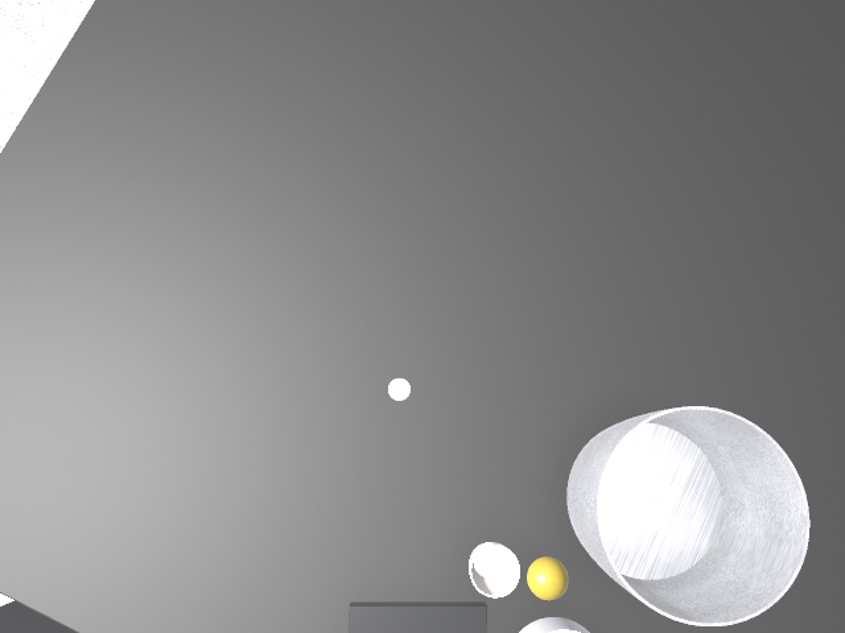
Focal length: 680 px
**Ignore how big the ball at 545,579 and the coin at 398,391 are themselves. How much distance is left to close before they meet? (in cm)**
20.5

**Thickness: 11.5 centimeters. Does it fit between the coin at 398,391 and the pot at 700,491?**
yes

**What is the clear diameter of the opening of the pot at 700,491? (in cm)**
16.8

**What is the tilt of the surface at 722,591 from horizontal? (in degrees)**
88

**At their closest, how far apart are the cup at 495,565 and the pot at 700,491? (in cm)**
6.4

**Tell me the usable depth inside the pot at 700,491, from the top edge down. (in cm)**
14.2

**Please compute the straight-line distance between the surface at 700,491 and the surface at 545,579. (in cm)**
18.8

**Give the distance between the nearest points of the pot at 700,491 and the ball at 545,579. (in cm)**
2.7

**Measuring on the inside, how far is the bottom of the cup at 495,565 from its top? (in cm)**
5.1

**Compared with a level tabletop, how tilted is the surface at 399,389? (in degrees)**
0

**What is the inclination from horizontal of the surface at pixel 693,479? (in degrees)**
0

